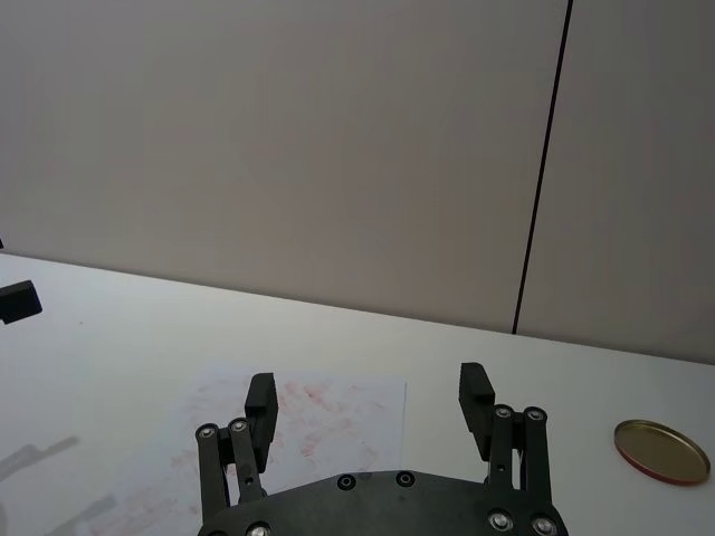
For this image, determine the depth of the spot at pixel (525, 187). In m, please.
0.458 meters
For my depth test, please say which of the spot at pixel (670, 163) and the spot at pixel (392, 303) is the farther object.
The spot at pixel (392, 303)
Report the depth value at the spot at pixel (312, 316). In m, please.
0.545 meters
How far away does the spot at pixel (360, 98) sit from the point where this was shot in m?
0.470 meters
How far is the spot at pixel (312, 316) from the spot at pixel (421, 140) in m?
0.245 meters
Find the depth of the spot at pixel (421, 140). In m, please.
0.469 meters
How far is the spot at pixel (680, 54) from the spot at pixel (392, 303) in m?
0.373 meters
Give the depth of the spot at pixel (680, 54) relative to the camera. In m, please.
0.380 meters
